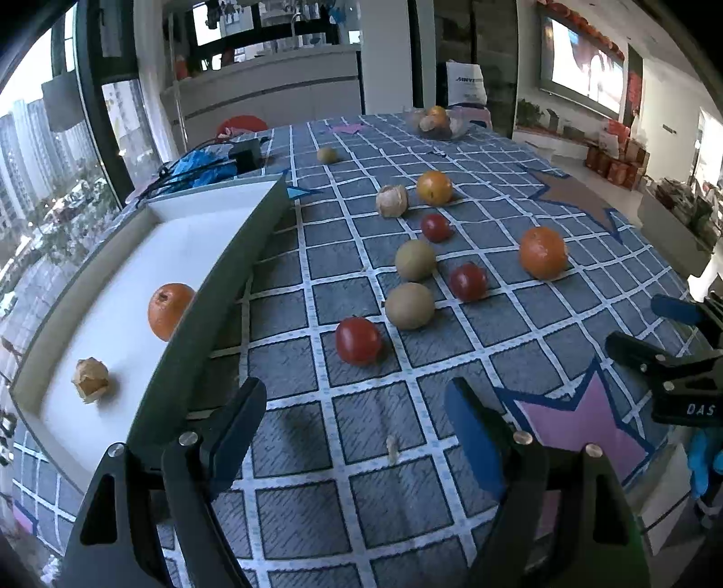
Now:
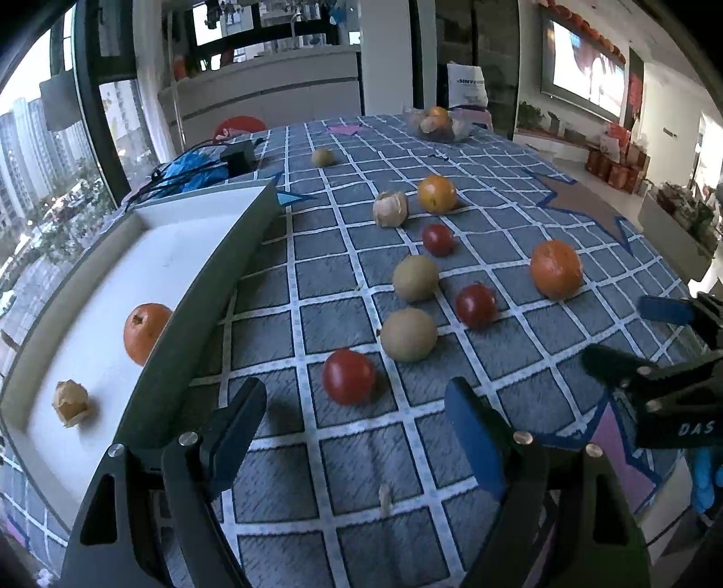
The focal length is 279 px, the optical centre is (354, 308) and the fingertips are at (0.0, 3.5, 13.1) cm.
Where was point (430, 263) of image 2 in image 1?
[428, 248]
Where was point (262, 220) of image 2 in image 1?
[273, 212]
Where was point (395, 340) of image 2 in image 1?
[398, 312]
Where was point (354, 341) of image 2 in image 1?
[362, 313]
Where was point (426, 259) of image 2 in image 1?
[425, 245]
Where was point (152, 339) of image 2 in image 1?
[177, 315]
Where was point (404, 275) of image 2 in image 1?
[405, 257]
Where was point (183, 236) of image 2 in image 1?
[196, 228]
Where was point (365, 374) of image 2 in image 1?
[373, 339]
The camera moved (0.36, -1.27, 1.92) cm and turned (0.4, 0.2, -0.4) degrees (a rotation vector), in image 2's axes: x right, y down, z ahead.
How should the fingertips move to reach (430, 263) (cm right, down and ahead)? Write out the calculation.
Same point in image 1: (428, 248)
Lens distortion: too large to triangulate
Depth ≈ 15.2 cm
Right of the camera ≈ 4.3 cm
Down from the camera ≈ -2.5 cm
Offset = (right, down, depth) − fingertips = (4.3, -2.5, 15.2) − (0.0, 3.5, 13.1) = (4.3, -6.0, 2.1) cm
Between the fingers? no
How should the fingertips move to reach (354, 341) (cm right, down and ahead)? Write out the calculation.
Same point in image 1: (362, 313)
Lens distortion: small
With the camera's turn undone = (362, 313) rotated by (-0.4, -0.2, 0.4) degrees = (361, 315)
Shift in y = 315 − 341 = -26 px
Pixels from centre = 315 − 308 = 7 px
Depth = (focal length × move down − pixels from centre × move ahead) / shift = (279 × (-1.27) − 7 × 1.92) / (-26) = (-354.33 − 13.44) / (-26) = -367.77 / (-26) = 14.1 cm
Right of the camera = (x − centre x) × depth / focal length = (354 − 354) × 14.1 / 279 = 0.0 cm
Down from the camera = (y − centre y) × depth / focal length = (341 − 308) × 14.1 / 279 = 1.7 cm
Offset = (right, down, depth) − fingertips = (0.0, 1.7, 14.1) − (0.0, 3.5, 13.1) = (0.0, -1.8, 1.0) cm
Between the fingers? maybe
